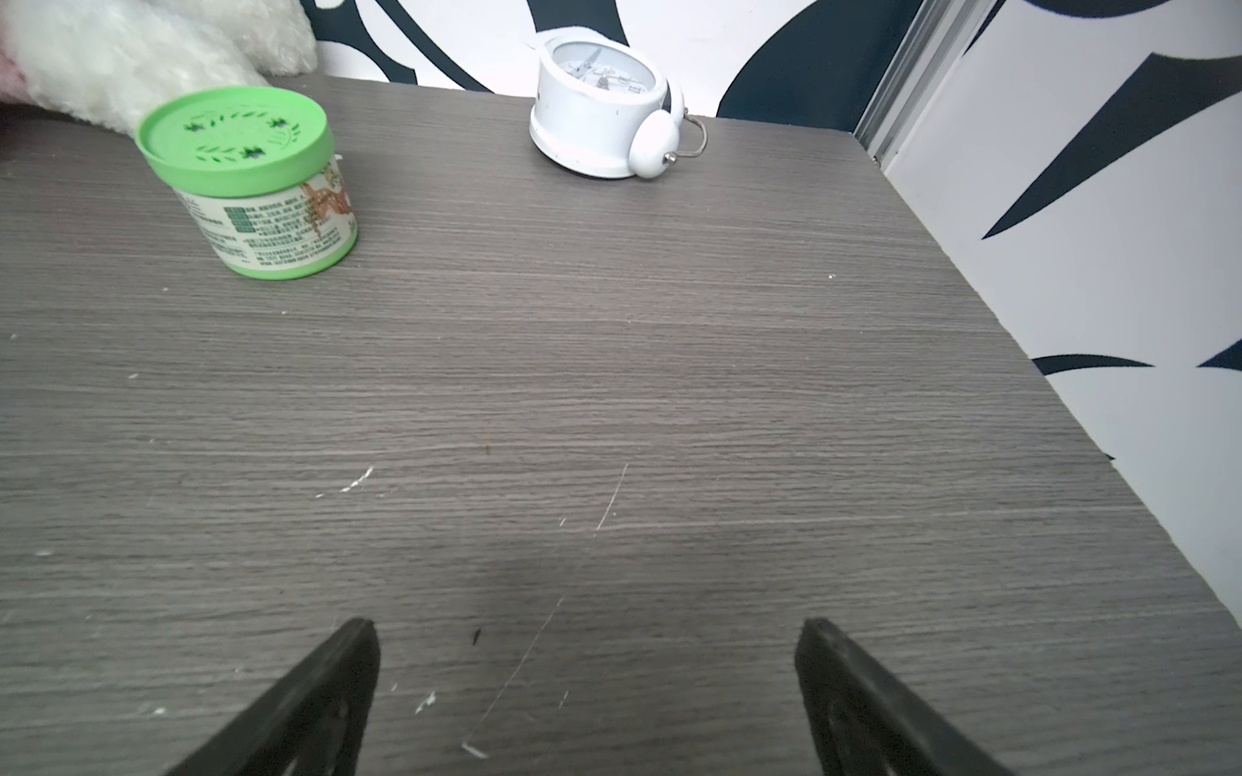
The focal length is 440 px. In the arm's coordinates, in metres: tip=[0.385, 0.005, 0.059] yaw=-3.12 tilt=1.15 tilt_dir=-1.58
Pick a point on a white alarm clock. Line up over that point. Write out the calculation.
White alarm clock: at (603, 107)
Spot straight below the gripper: (589, 676)
Offset right in the picture: about -0.002 m
Offset up in the picture: about 0.260 m
Picture right, in the arm's axes = (cos(yaw), sin(yaw)) = (cos(-3.12), sin(-3.12)) = (-1.000, -0.022)
Picture up, in the arm's axes = (-sin(yaw), cos(yaw)) = (0.022, -1.000)
Move = offset right * picture right + offset up * picture up = -0.002 * (-1.000, -0.022) + 0.260 * (0.022, -1.000) = (0.008, -0.260) m
Goal = tip + move = (0.385, 0.005) + (0.008, -0.260) = (0.393, -0.255) m
Distance to move = sqrt(0.008^2 + (-0.260)^2) = 0.260 m
Already lined up (within 0.02 m)? 0.260 >= 0.02, so no
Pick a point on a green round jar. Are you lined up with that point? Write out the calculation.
Green round jar: at (250, 194)
Spot straight below the gripper: (589, 676)
Offset right in the picture: about -0.142 m
Offset up in the picture: about 0.143 m
Picture right, in the arm's axes = (cos(yaw), sin(yaw)) = (cos(-3.12), sin(-3.12)) = (-1.000, -0.022)
Picture up, in the arm's axes = (-sin(yaw), cos(yaw)) = (0.022, -1.000)
Move = offset right * picture right + offset up * picture up = -0.142 * (-1.000, -0.022) + 0.143 * (0.022, -1.000) = (0.145, -0.140) m
Goal = tip + move = (0.385, 0.005) + (0.145, -0.140) = (0.530, -0.135) m
Distance to move = sqrt(0.145^2 + (-0.140)^2) = 0.202 m
Lined up (within 0.02 m)? 0.202 >= 0.02, so no
